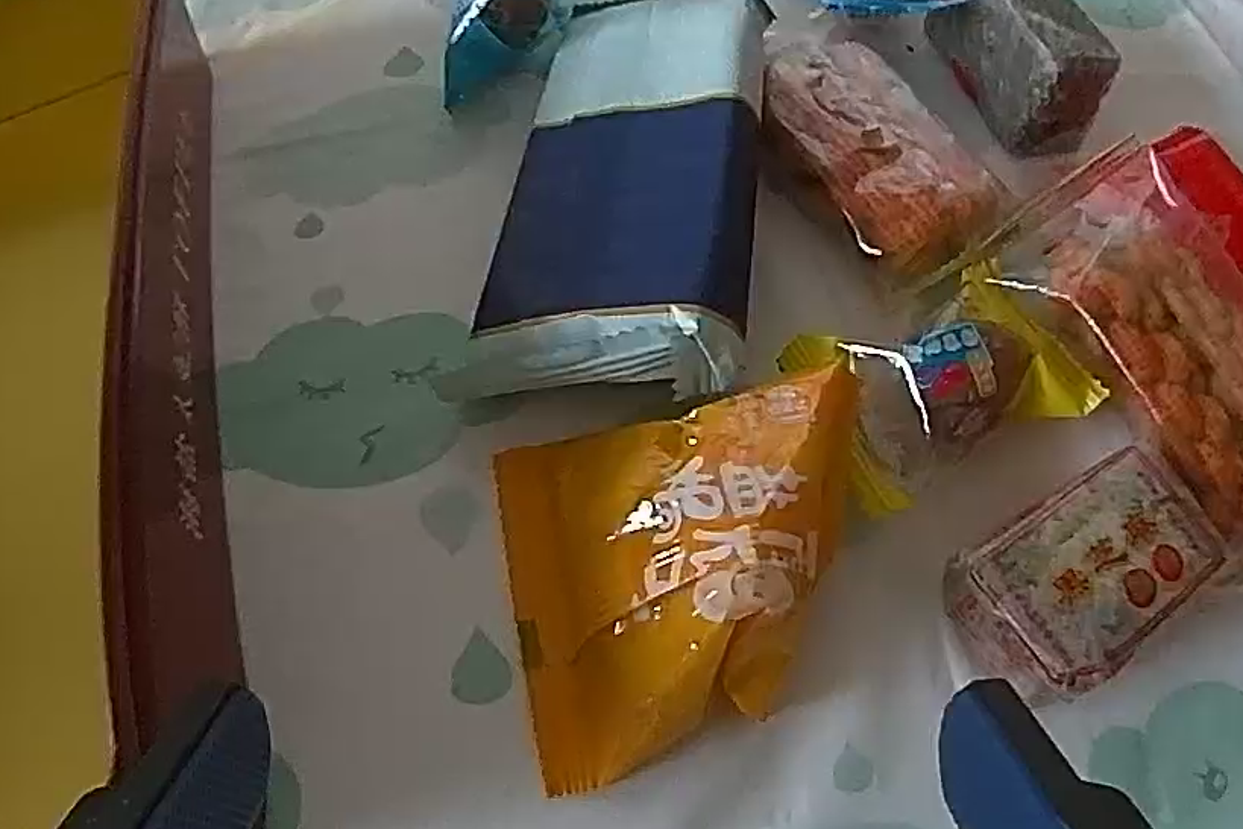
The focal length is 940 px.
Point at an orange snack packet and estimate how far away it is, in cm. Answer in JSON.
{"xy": [668, 551], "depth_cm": 14.9}
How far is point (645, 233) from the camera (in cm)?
18.4
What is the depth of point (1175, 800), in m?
0.15
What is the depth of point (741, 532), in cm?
14.5
